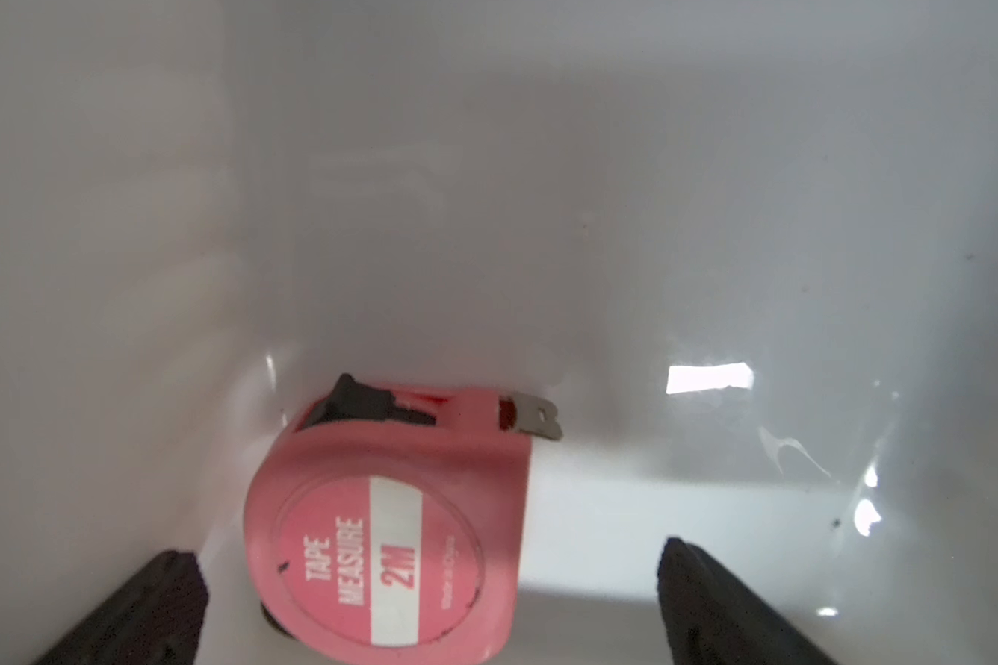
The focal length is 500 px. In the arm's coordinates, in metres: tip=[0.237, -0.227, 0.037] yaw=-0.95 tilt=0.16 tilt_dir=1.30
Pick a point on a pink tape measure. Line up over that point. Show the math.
Pink tape measure: at (391, 483)
Where the gripper would land: (433, 561)
Gap right in the image ≈ -0.008 m
Gap up in the image ≈ 0.016 m
Image right, in the arm's axes = (cos(yaw), sin(yaw)) = (cos(-0.95), sin(-0.95)) = (0.582, -0.813)
Image up, in the arm's axes = (-sin(yaw), cos(yaw)) = (0.813, 0.582)
Move = gap right · image right + gap up · image up = -0.008 · (0.582, -0.813) + 0.016 · (0.813, 0.582) = (0.008, 0.016) m
Goal = tip + move = (0.237, -0.227) + (0.008, 0.016) = (0.245, -0.211) m
Distance to move = √(0.008² + 0.016²) = 0.018 m
Already lined up (within 0.02 m)? 0.018 < 0.02, so yes
